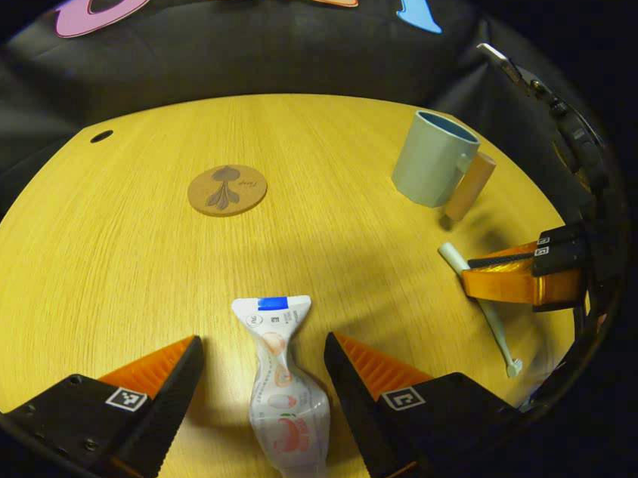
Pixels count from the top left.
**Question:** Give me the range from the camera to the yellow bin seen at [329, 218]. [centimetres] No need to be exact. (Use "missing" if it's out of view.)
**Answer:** missing

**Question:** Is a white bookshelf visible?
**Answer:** Nope

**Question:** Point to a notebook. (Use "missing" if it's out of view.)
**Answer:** missing

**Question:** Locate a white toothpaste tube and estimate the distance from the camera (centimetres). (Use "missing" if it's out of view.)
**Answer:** [283, 388], 11cm

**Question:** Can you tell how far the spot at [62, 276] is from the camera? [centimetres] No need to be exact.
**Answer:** 13cm

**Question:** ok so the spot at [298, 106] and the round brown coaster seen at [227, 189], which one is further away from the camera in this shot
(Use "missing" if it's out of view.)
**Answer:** The spot at [298, 106]

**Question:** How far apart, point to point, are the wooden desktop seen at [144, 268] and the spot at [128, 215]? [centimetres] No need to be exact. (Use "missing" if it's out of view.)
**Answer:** 8cm

